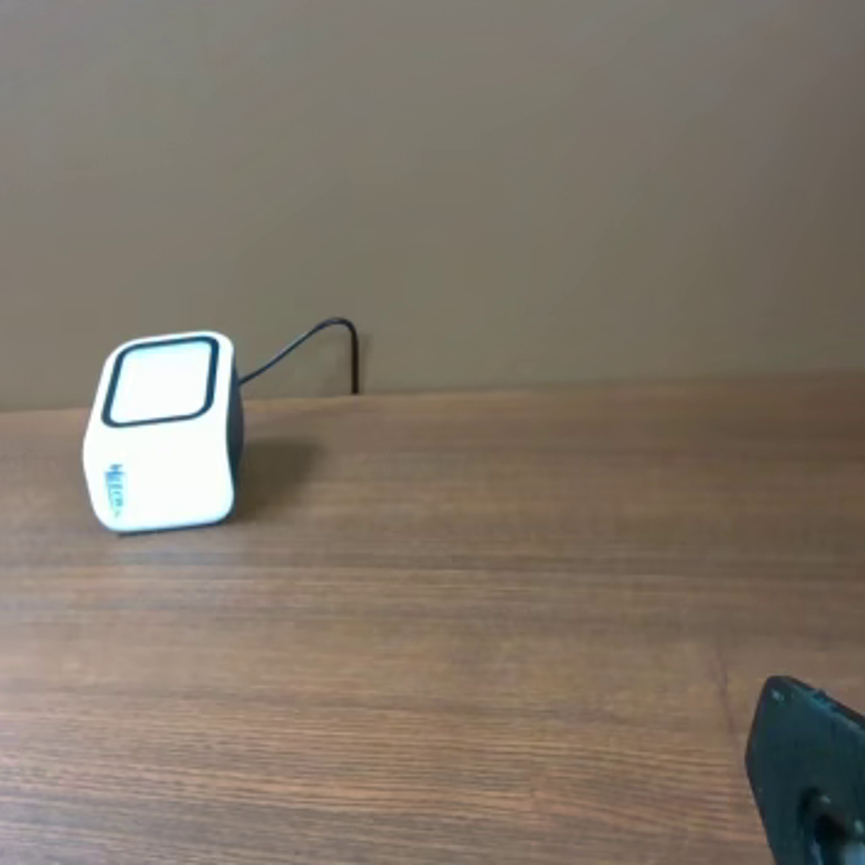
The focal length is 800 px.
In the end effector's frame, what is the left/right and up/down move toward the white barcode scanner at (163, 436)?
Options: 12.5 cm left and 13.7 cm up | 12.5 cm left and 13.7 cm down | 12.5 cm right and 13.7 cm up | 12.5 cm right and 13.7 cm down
12.5 cm left and 13.7 cm down

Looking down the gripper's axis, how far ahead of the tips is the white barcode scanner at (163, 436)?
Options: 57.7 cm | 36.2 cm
36.2 cm

